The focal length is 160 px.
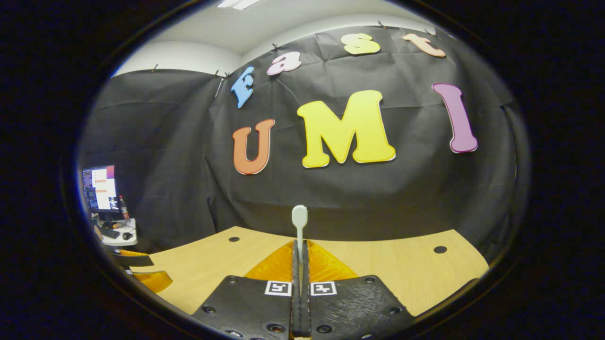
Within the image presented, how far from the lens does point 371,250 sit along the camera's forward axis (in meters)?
0.417

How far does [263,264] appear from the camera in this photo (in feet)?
0.305

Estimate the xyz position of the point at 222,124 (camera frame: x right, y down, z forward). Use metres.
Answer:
(-0.553, -0.378, 0.874)

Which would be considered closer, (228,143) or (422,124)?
(422,124)

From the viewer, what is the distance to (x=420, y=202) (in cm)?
38.6

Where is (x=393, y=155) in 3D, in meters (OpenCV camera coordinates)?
(0.295, -0.068, 0.436)

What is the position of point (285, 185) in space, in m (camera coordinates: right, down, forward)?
(-0.077, 0.054, 0.617)

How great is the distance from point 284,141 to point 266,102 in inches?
12.20

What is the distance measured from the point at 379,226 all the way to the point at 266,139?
629 millimetres

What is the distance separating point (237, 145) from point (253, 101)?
1.020 ft

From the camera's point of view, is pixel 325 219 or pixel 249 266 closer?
pixel 249 266

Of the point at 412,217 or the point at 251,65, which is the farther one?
the point at 251,65

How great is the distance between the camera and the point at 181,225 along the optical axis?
0.602 meters

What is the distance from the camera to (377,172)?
46.0 centimetres

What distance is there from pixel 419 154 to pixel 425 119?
15.1cm

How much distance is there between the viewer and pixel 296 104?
0.641 metres

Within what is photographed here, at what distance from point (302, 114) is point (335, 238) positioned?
60.2 cm

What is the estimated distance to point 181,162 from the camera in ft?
2.299

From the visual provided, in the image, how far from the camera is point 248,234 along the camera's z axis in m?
0.633

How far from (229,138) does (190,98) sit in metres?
0.575

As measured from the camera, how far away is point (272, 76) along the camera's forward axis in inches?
27.87
